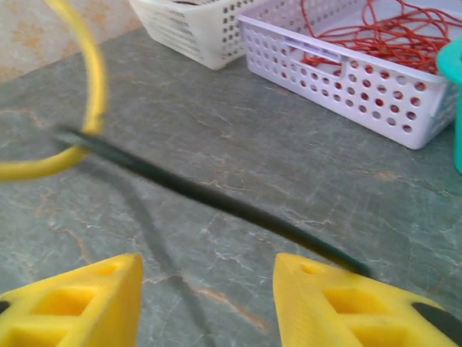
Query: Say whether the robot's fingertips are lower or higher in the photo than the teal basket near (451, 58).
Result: lower
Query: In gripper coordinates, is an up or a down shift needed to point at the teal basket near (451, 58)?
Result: up
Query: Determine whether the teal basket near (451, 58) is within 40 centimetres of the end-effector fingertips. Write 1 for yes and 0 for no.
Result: 1
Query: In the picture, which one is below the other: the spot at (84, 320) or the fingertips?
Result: the spot at (84, 320)
